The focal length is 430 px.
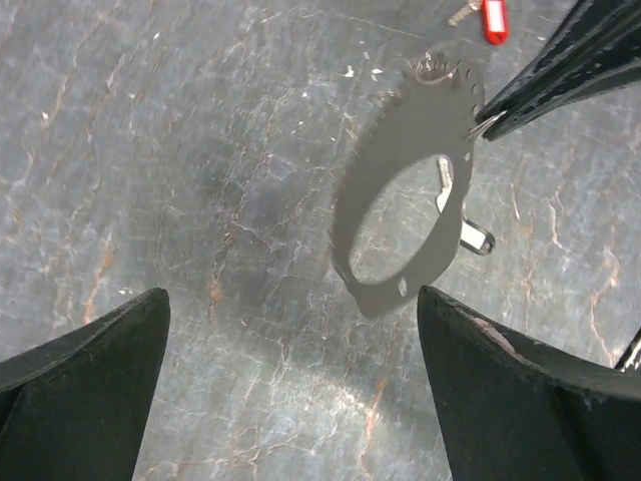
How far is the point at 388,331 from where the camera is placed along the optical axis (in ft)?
1.265

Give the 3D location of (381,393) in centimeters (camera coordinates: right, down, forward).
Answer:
(5.2, 13.4, 38.2)

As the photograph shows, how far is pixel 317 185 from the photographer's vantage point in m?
0.387

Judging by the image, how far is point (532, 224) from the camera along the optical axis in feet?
1.317

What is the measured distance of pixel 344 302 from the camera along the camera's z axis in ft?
1.259

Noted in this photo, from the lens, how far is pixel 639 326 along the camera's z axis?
0.405 m

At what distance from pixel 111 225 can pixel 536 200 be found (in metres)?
0.382

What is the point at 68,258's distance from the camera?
1.201 feet

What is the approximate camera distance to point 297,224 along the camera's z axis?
1.260 ft

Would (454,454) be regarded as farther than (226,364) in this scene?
No

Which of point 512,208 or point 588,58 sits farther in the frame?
point 512,208

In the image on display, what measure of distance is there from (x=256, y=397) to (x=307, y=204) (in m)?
0.174

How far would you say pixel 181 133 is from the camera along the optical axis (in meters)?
0.380

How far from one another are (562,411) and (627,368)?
1.358 feet

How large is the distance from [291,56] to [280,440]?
0.341 m

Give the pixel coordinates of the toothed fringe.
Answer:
(405,141)

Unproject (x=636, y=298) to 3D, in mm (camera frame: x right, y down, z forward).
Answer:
(286, 52, 406)
